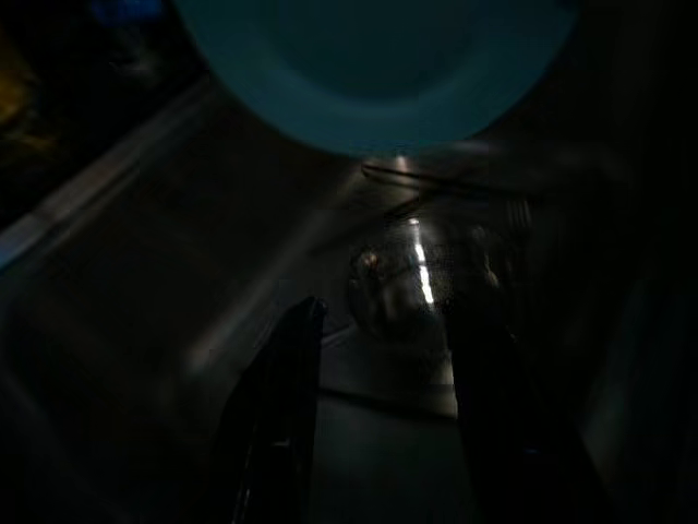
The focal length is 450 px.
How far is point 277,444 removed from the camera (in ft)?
0.220

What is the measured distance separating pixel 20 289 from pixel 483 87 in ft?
1.075

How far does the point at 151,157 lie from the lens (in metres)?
0.377

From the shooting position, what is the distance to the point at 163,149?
384 millimetres

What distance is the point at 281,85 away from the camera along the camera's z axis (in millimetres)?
280

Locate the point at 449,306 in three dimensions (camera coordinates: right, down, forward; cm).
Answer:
(2.4, 1.1, 10.8)

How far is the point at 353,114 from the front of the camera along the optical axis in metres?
0.283

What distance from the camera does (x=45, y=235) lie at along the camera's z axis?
32.4cm

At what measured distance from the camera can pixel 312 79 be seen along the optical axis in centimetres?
27.8

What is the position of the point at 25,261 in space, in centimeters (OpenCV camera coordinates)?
(-22.8, 0.1, 31.1)

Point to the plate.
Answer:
(376, 66)

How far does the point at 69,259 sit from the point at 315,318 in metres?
0.296

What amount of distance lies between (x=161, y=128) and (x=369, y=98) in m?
0.204

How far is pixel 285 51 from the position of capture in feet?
0.890

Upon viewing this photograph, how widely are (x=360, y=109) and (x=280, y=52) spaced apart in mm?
59

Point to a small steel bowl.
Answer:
(398,288)
